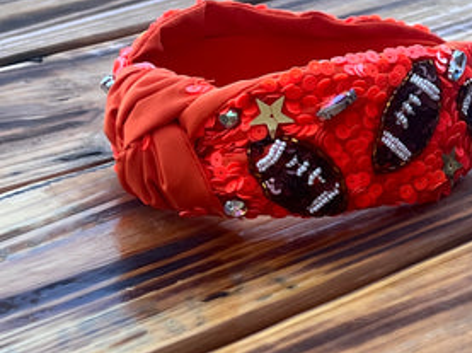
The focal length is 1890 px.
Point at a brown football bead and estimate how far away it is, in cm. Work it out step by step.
Position in the image: (409, 118)
Edge pixels: (385, 171), (433, 62)
Span in the image = √((433 - 385)² + (171 - 62)²) = 119 px
Physical span ≈ 4.2 cm
Depth = focal length × physical span / span in the image = 1890 × 4.2 / 119 = 66.7 cm
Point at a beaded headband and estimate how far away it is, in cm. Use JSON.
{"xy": [297, 111], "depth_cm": 65.5}
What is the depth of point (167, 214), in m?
0.676
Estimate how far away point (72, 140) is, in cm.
75.1
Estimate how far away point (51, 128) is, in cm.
76.5
